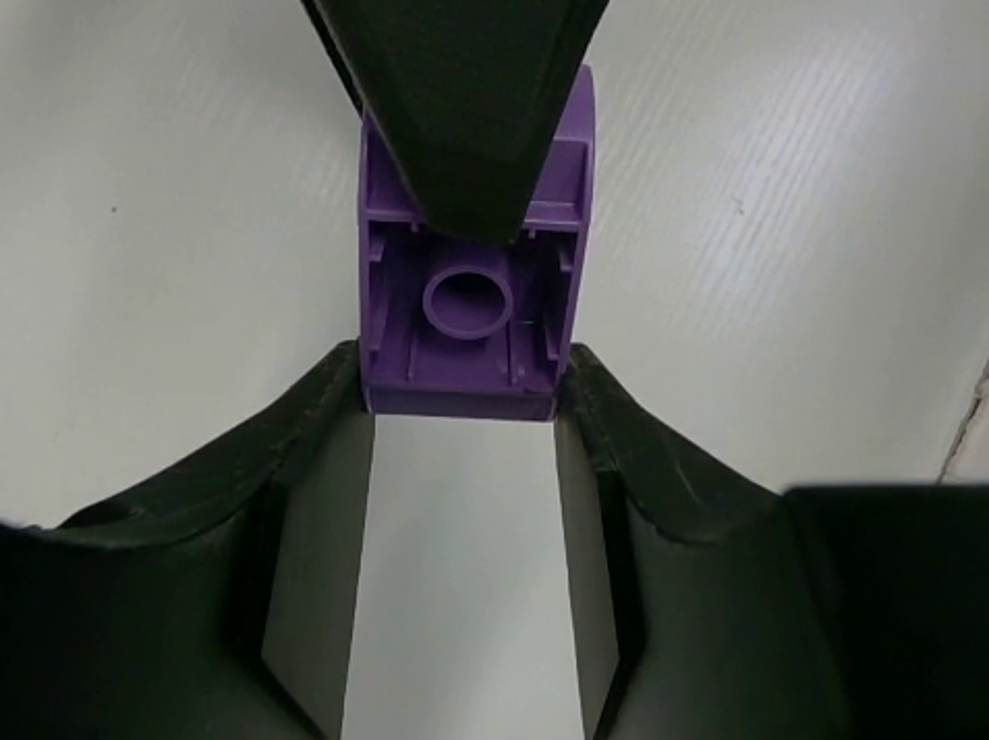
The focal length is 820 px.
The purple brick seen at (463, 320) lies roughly 1.0 in from the fingertips.
